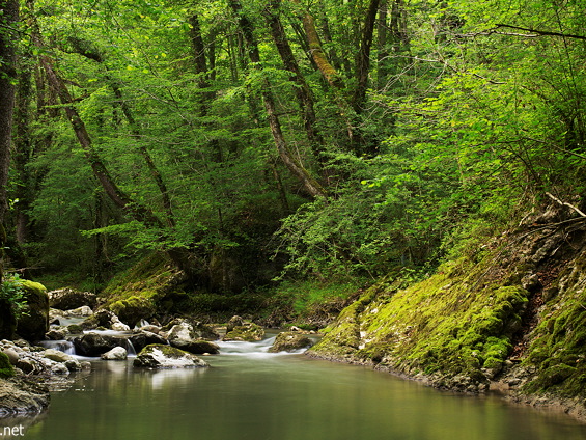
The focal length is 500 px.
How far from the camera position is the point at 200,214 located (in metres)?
18.8

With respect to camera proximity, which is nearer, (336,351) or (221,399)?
(221,399)

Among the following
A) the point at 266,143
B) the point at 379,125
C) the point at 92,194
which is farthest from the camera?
the point at 92,194

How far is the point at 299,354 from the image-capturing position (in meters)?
10.7

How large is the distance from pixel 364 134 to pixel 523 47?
23.5 ft

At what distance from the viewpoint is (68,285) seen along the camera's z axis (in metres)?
24.5

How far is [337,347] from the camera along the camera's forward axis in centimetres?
978

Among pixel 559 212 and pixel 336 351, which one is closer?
pixel 559 212

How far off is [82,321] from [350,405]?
11.5 m

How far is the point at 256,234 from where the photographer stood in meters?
19.4

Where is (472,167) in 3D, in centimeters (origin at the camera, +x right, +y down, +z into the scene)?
(262, -77, 728)

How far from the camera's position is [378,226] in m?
13.1

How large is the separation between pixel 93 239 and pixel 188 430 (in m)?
22.1

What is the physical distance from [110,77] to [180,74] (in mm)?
3671

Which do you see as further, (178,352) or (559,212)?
(178,352)

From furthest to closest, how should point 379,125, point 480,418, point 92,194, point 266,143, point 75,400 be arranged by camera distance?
point 92,194 → point 266,143 → point 379,125 → point 75,400 → point 480,418

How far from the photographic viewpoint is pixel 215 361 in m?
10.0

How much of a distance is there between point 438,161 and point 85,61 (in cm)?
1399

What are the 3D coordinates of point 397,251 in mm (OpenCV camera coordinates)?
(2845, 859, 13520)

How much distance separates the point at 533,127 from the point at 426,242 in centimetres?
545

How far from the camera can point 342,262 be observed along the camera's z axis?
14.4 m

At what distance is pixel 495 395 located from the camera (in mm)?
5796

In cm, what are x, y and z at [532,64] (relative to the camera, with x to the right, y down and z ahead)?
(304, -196, 632)
